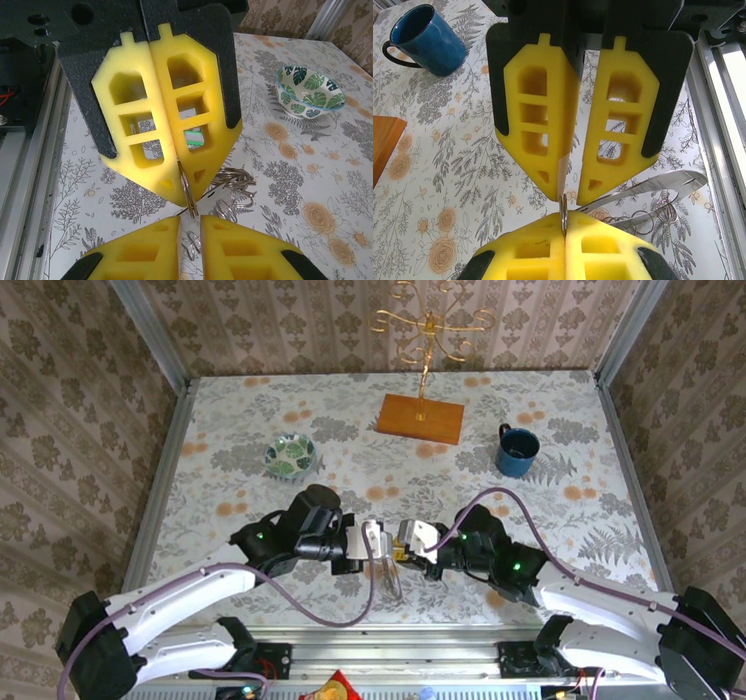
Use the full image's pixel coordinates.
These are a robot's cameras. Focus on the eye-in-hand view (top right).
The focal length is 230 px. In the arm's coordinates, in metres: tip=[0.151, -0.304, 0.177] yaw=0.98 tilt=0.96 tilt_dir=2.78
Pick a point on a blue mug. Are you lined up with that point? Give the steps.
Blue mug: at (422, 38)
Going straight down, the gripper lands at: (615, 242)
Gap right in the picture ≈ -0.245 m
Gap up in the picture ≈ 0.288 m
Picture right, in the arm's axes = (cos(yaw), sin(yaw)) = (cos(0.98), sin(0.98)) = (0.557, 0.830)
Picture up, in the arm's axes = (-sin(yaw), cos(yaw)) = (-0.830, 0.557)
Move = gap right × picture right + gap up × picture up = -0.245 × (0.557, 0.830) + 0.288 × (-0.830, 0.557) = (-0.376, -0.043) m
Target = tip + move = (0.151, -0.304) + (-0.376, -0.043) = (-0.225, -0.347) m
Length of the move = √((-0.376)² + (-0.043)²) = 0.378 m
Lined up (within 0.02 m)? 0.378 ≥ 0.02, so no
